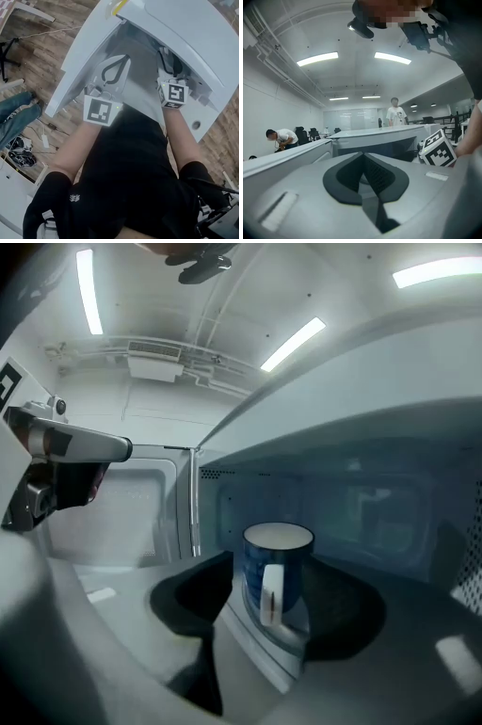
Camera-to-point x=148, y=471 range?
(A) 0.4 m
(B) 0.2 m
B
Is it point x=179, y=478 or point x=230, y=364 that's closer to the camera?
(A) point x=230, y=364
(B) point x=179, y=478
B
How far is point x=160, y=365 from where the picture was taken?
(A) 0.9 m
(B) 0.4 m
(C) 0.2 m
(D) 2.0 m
D
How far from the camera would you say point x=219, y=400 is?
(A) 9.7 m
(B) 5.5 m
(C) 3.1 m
C
